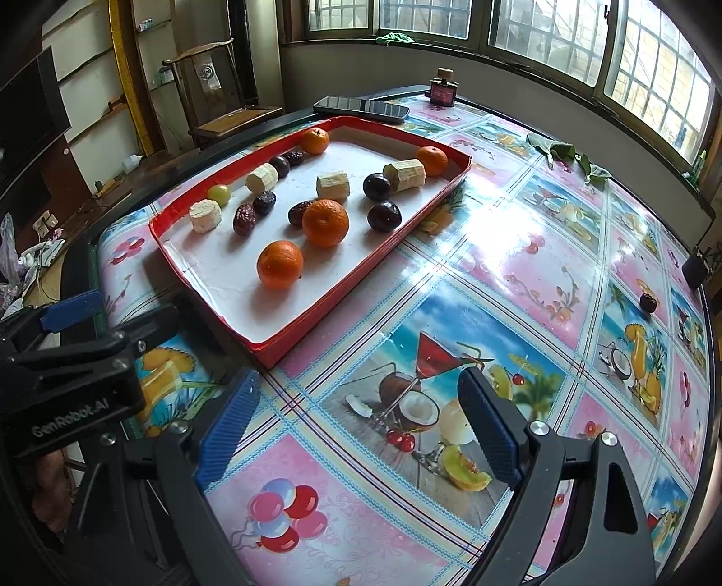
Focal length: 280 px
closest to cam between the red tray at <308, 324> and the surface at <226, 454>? The surface at <226, 454>.
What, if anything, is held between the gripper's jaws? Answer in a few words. Nothing
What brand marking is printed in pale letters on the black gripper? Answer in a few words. GenRobot.AI
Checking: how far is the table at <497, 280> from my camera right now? 20.5 centimetres.
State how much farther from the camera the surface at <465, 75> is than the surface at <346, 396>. 74.4 centimetres.
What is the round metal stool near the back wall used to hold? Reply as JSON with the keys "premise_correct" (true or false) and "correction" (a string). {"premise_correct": false, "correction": "The seat near the back wall is a wooden chair with a backrest, not a round metal stool."}
